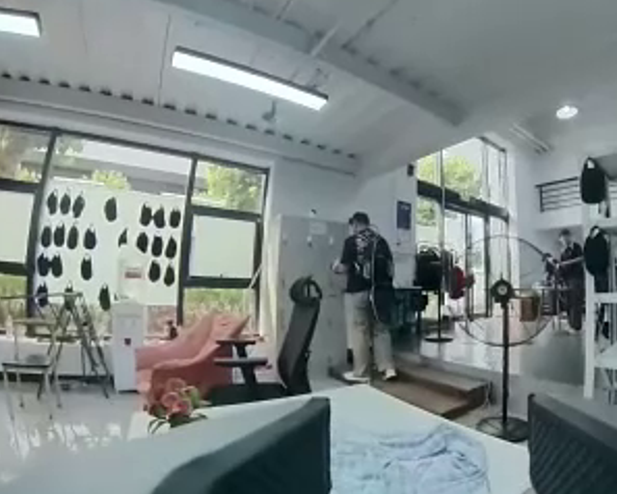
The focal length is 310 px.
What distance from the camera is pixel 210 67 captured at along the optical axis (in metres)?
2.12

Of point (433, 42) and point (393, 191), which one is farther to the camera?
point (393, 191)

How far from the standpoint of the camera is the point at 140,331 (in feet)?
10.17

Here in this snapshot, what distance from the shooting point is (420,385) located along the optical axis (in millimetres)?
2713

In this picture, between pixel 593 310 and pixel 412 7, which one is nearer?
pixel 593 310

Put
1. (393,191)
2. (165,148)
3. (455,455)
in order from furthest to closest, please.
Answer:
(393,191) → (165,148) → (455,455)

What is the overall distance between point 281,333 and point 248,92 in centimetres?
251.9

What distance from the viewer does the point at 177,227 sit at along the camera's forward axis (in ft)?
12.70

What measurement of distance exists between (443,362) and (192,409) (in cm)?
301.8

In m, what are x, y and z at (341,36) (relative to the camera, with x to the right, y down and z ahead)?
(0.153, -1.580, 2.134)

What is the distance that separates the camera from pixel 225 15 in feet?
6.14

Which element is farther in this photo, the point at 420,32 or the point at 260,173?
the point at 260,173

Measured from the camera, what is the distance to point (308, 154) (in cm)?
417.8

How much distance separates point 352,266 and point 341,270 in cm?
13.3

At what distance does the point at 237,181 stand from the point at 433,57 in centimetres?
283.6

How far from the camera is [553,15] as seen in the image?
4.473 ft

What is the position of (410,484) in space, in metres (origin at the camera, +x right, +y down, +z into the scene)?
(0.141, 0.407, 0.440)

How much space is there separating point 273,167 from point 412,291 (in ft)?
8.77

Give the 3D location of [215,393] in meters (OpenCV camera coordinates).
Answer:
(-0.583, 0.842, 1.839)

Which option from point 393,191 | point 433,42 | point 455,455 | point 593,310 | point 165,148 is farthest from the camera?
point 393,191

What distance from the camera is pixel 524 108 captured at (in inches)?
84.91

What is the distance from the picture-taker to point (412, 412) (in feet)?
2.50

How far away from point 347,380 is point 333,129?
287.8cm
